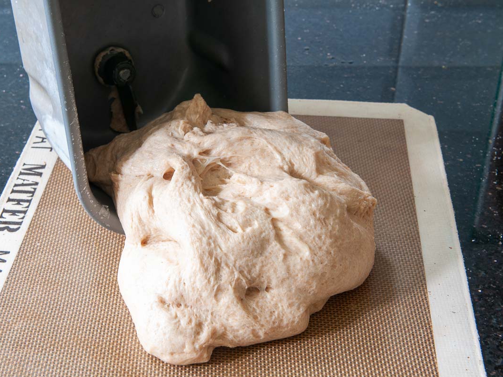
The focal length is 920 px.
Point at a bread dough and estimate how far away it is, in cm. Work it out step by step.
Position in the image: (230, 227)
Edges: (119, 218), (372, 238)
Size in the image = √((372 - 119)² + (238 - 218)²) = 254 px
True size ≈ 15.5 cm
Distance from the camera = focal length · true size / size in the image = 920 · 15.5 / 254 = 56.1 cm
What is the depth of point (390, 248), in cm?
64.1
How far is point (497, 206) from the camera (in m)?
0.699
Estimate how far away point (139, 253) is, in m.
0.574
